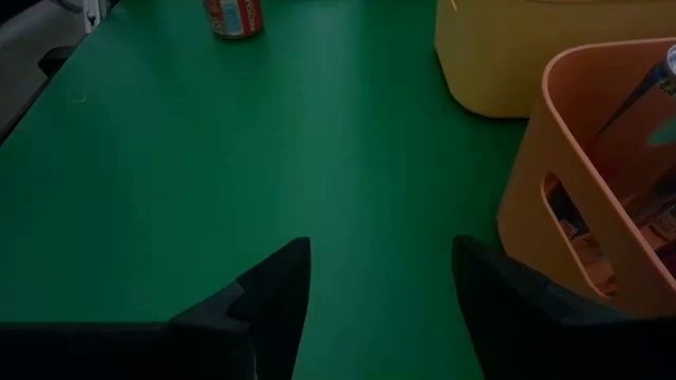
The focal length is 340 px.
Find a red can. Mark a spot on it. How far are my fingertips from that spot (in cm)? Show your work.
Where the fingertips would meet: pixel (375, 249), depth ≈ 10.9 cm
Red can: pixel (236, 19), depth ≈ 38.2 cm
Ahead = object depth - fingertip depth = 38.2 - 10.9 = 27.3 cm
Right of the fingertips ≈ -13.0 cm
Down from the fingertips ≈ -21.2 cm
Straight-line distance = √(ahead² + right² + down²) = √(27.3² + (-13.0)² + (-21.2)²) = 36.9 cm
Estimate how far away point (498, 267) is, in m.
0.080
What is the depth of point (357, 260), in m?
0.239
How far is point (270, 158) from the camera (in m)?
0.294
